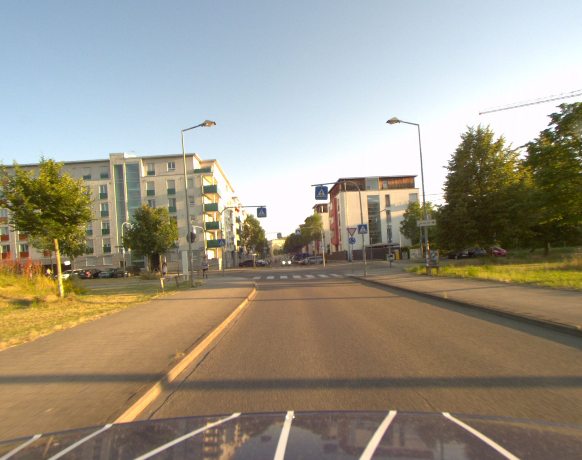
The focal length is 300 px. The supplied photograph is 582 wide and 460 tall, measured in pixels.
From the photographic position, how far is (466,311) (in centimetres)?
789

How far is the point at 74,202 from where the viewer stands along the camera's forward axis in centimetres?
1122

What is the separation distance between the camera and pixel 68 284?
47.1ft

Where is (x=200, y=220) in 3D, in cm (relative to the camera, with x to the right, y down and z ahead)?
(-1422, -140, 4762)

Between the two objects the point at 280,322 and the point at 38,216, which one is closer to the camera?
the point at 280,322

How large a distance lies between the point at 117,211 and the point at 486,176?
48.8 m

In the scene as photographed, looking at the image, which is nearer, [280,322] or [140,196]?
[280,322]

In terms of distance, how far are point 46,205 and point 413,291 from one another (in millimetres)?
13483

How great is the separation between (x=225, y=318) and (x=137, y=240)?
21.4 metres

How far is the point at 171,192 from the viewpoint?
158ft

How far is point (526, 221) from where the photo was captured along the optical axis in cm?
2067

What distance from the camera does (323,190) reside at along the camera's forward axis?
64.8 ft

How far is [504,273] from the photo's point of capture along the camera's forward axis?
14.5 metres

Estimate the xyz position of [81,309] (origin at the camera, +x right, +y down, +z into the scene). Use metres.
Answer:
(-7.28, 2.78, 10.27)

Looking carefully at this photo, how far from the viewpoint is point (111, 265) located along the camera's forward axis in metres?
47.9

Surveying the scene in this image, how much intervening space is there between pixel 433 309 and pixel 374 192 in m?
48.8

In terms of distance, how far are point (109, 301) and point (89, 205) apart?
13.7 ft

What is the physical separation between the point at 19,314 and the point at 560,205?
23264mm

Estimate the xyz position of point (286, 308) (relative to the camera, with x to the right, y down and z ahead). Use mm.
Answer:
(-141, 2478, 9285)

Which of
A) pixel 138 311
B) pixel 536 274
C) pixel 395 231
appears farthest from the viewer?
pixel 395 231

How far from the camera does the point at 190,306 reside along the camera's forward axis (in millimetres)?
9929

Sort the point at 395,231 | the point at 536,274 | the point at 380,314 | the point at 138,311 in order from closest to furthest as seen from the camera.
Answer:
the point at 380,314
the point at 138,311
the point at 536,274
the point at 395,231

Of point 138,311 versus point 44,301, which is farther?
point 44,301
